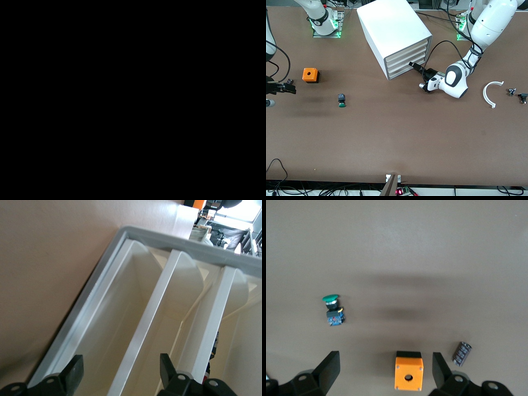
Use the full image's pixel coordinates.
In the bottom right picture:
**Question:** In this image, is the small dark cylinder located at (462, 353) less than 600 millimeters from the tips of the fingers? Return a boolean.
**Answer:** True

